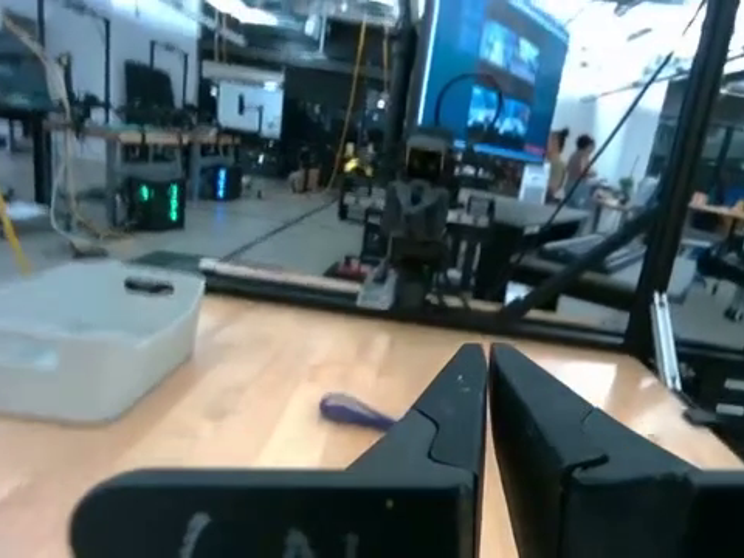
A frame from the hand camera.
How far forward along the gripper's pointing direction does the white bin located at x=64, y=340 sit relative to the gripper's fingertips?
245 mm in the pointing direction.

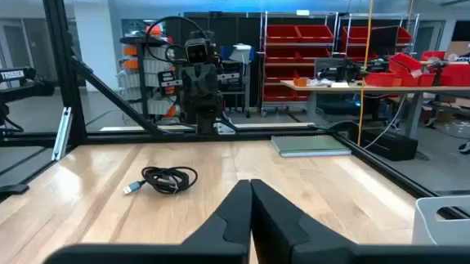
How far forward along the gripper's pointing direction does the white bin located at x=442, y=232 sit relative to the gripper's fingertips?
156 mm in the pointing direction.

